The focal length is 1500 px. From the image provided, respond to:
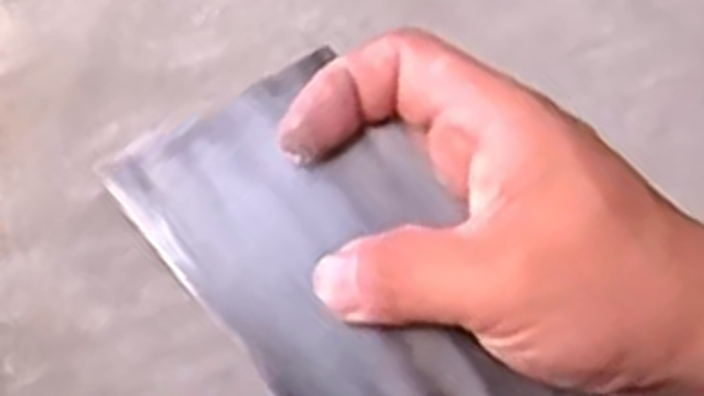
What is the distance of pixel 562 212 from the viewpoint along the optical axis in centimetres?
37.8

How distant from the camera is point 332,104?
0.405 meters

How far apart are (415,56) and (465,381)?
0.089 m

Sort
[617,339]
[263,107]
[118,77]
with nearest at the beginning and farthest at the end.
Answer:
[617,339], [263,107], [118,77]

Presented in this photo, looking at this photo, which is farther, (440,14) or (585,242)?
(440,14)

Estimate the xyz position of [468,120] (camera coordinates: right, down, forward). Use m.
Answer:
(0.030, -0.020, 0.394)

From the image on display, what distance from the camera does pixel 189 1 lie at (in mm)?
1708

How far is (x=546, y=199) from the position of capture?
380 mm

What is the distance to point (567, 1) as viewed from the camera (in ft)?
5.597

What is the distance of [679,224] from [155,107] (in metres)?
1.344

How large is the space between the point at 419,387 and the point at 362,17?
4.417 ft

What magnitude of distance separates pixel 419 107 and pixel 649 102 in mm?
1298

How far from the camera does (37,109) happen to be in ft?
5.609

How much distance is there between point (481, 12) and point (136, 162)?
1.353 meters

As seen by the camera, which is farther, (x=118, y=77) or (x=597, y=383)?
(x=118, y=77)

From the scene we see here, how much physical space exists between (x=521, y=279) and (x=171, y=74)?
4.479ft

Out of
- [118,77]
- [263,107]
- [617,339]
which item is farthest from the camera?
[118,77]

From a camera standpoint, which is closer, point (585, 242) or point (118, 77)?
point (585, 242)

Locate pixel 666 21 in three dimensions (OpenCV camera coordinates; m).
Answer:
(0.345, -0.193, 1.676)

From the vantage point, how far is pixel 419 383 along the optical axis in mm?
410

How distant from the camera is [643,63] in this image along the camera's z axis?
5.491 ft

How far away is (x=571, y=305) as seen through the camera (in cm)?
37.0

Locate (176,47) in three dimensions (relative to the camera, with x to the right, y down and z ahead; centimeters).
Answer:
(-19.8, -16.9, 170.3)
